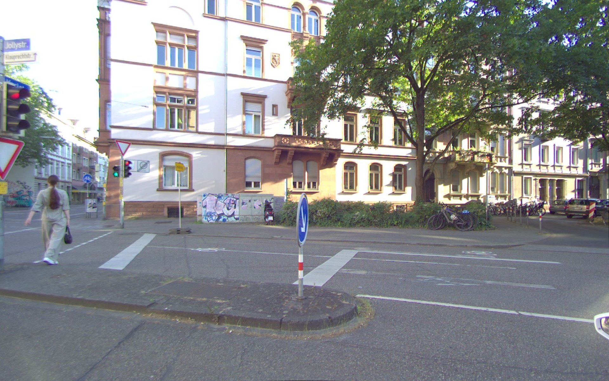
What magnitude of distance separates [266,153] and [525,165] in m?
27.8

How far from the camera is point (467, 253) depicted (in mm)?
8708

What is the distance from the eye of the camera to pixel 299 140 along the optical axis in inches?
899

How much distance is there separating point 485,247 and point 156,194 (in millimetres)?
18838

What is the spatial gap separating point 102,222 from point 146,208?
3542mm

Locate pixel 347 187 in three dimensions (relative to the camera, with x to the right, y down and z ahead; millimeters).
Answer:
(3352, -395, 25661)

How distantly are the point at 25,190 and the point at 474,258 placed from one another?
6041 centimetres

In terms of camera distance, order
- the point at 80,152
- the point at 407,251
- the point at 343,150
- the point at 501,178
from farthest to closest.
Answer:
1. the point at 80,152
2. the point at 501,178
3. the point at 343,150
4. the point at 407,251

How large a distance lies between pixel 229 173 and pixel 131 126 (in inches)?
266

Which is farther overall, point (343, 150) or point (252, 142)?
point (343, 150)

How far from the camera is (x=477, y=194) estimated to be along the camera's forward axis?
30.3 meters

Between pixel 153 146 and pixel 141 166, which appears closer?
pixel 141 166

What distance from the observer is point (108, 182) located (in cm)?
1943

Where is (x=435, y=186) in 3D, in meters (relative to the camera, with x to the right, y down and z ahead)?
(11.81, -0.54, 28.57)

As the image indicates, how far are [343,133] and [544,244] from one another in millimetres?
20322

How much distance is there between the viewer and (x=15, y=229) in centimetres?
1328

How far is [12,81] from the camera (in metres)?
5.82

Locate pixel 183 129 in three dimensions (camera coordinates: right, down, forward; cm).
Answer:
(-829, -409, 2105)

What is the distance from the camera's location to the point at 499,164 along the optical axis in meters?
31.4

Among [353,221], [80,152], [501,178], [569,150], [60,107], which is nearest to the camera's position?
[353,221]

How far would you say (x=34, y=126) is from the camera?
4728 cm

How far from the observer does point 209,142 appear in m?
21.5

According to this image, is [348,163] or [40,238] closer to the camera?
[40,238]
